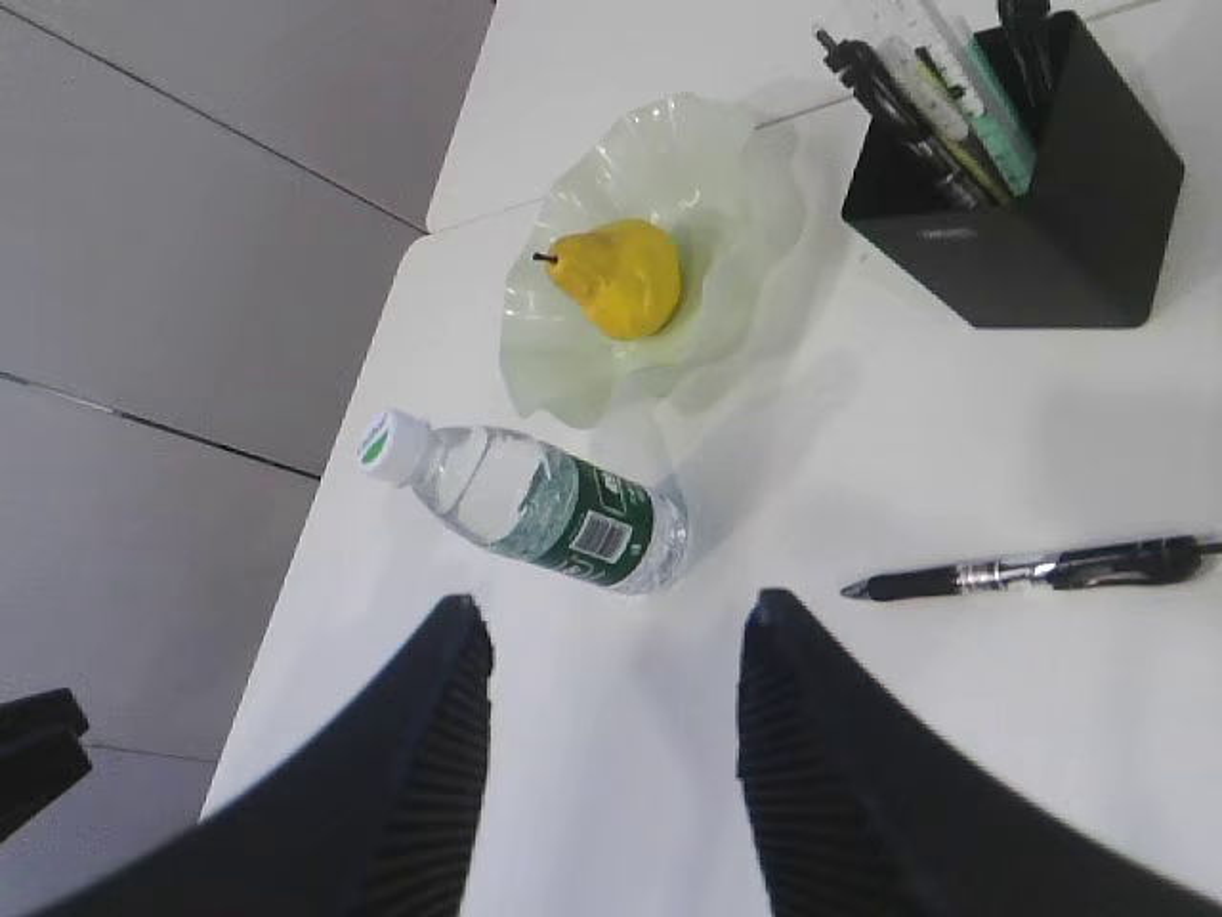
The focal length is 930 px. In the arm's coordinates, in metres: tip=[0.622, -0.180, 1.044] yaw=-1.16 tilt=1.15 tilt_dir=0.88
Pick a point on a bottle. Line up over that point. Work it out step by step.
Bottle: at (545, 505)
Going straight down, the gripper lands: right of the picture
Error right in the picture ≈ -0.218 m
Error up in the picture ≈ 0.150 m
Picture right, in the arm's axes = (cos(yaw), sin(yaw)) = (cos(-1.16), sin(-1.16)) = (0.399, -0.917)
Picture up, in the arm's axes = (-sin(yaw), cos(yaw)) = (0.917, 0.399)
Move = error right · picture right + error up · picture up = -0.218 · (0.399, -0.917) + 0.150 · (0.917, 0.399) = (0.051, 0.260) m
Target = tip + move = (0.622, -0.180) + (0.051, 0.260) = (0.673, 0.080) m
Length of the move = √(0.051² + 0.260²) = 0.265 m
Already lined up (within 0.02 m)? 0.265 ≥ 0.02, so no
